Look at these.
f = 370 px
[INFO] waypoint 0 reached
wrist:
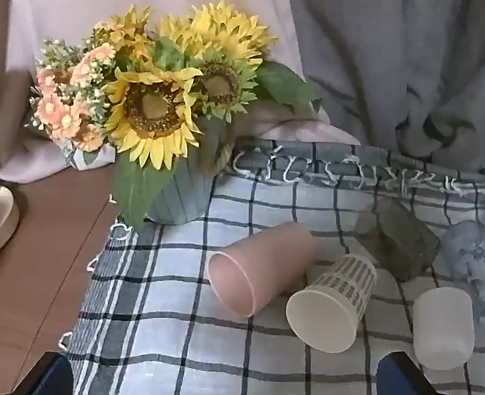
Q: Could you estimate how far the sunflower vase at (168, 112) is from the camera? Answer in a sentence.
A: The scene depth at the sunflower vase at (168, 112) is 31.7 centimetres.
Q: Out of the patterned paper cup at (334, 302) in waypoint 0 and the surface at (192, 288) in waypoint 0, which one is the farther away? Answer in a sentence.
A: Of the patterned paper cup at (334, 302) in waypoint 0 and the surface at (192, 288) in waypoint 0, the camera is farther from the surface at (192, 288) in waypoint 0.
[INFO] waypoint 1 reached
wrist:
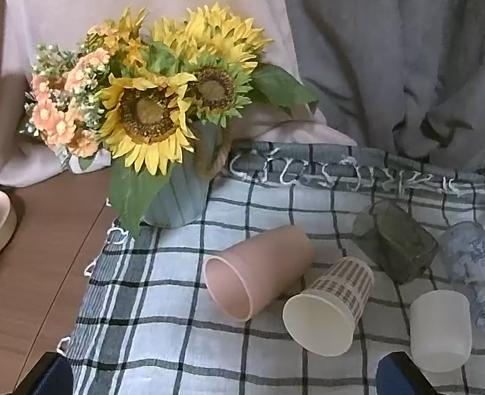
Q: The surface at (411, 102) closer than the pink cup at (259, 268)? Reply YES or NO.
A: NO.
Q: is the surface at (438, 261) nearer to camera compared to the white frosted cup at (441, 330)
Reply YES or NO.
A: NO.
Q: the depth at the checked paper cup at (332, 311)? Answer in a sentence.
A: The scene depth at the checked paper cup at (332, 311) is 30.8 centimetres.
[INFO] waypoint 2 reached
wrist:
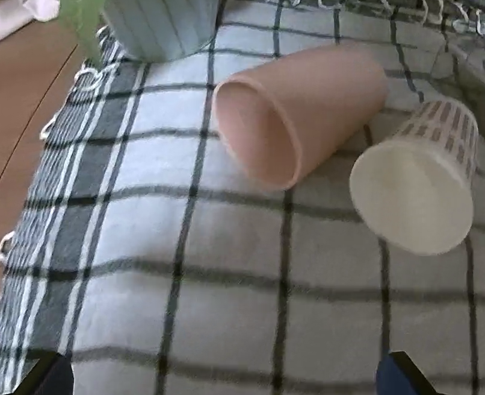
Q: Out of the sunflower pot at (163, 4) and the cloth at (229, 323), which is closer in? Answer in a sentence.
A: Measured from the camera, the closer of the sunflower pot at (163, 4) and the cloth at (229, 323) is the cloth.
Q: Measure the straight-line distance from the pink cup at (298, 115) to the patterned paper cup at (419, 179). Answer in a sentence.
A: The 3D distance between the pink cup at (298, 115) and the patterned paper cup at (419, 179) comes to 7.0 centimetres.
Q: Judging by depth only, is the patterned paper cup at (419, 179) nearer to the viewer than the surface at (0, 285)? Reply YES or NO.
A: YES.
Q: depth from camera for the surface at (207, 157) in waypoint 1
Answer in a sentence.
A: Measured from the camera, the surface at (207, 157) in waypoint 1 is 43.4 centimetres away.
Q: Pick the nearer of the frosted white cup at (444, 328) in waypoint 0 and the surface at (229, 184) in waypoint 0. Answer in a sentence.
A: Between the surface at (229, 184) in waypoint 0 and the frosted white cup at (444, 328) in waypoint 0, the nearer to the camera turns out to be the frosted white cup at (444, 328) in waypoint 0.
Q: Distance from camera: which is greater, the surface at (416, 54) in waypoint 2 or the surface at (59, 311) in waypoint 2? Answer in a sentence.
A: As for the surface at (416, 54) in waypoint 2 and the surface at (59, 311) in waypoint 2, the farther away is the surface at (416, 54) in waypoint 2.
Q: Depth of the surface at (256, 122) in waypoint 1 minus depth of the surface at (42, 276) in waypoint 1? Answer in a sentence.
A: The depth of the surface at (256, 122) in waypoint 1 minus the depth of the surface at (42, 276) in waypoint 1 comes out to 13.8 centimetres.
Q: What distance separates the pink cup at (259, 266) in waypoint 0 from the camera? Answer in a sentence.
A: The depth of the pink cup at (259, 266) in waypoint 0 is 34.7 centimetres.
